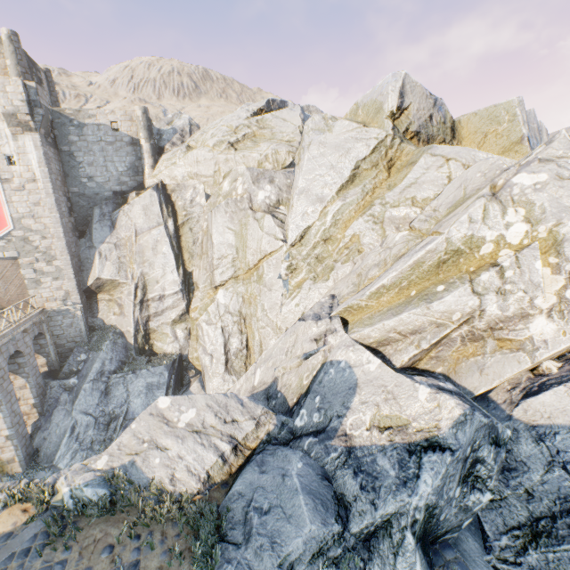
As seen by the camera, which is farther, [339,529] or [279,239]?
[279,239]

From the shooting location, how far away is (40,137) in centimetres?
1889

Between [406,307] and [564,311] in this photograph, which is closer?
[564,311]

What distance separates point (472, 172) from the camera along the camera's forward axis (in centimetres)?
952

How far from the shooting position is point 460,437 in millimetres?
4848

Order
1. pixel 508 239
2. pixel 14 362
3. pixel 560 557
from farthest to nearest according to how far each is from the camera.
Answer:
pixel 14 362, pixel 508 239, pixel 560 557

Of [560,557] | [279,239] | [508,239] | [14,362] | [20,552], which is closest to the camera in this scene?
[560,557]

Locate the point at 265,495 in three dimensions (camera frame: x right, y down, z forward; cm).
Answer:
(-38, 416, 563)

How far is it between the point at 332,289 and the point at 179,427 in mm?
7811

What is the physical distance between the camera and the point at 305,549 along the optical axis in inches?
178

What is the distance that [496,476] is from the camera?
481cm

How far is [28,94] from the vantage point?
1814 centimetres

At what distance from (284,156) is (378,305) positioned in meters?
14.3

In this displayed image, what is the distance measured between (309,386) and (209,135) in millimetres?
21135

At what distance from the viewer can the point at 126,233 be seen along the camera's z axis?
880 inches

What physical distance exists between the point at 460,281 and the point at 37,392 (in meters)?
25.1

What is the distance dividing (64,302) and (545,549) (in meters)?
26.8

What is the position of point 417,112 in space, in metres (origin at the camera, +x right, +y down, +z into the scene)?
(6.99, -9.10, 15.05)

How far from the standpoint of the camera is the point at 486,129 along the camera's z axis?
15750 mm

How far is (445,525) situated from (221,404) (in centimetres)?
559

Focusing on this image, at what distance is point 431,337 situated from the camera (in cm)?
718

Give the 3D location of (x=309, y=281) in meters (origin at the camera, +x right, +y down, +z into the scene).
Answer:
(1.18, -0.15, 13.69)

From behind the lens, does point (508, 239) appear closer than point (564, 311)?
No
